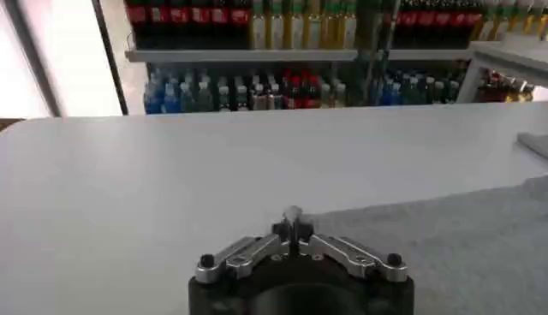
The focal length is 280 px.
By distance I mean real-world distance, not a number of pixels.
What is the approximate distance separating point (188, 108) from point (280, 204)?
1.014m

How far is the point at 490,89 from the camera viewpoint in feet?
4.348

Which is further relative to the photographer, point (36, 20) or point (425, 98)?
point (36, 20)

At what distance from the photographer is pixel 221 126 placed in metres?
0.375

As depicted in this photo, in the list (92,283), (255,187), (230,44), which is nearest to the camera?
(92,283)

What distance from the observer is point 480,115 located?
1.446 feet

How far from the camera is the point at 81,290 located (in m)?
0.176

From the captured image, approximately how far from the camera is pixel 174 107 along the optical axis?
3.746ft

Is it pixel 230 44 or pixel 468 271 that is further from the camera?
pixel 230 44

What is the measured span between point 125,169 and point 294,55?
0.952 m

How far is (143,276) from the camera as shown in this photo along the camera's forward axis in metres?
0.186

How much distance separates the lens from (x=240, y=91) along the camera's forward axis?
3.831ft

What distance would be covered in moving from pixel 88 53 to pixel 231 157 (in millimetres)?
1748

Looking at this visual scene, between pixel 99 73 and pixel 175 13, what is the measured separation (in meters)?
0.961

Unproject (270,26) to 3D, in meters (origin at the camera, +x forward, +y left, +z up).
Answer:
(1.068, 0.018, 0.512)

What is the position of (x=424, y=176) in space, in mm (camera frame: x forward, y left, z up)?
(295, -157, -16)

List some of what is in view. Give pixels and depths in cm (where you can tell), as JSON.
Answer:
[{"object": "cloth", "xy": [294, 214]}, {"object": "grey shirt", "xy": [462, 247], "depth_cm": 21.5}]

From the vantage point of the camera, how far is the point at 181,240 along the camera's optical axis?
0.212 metres
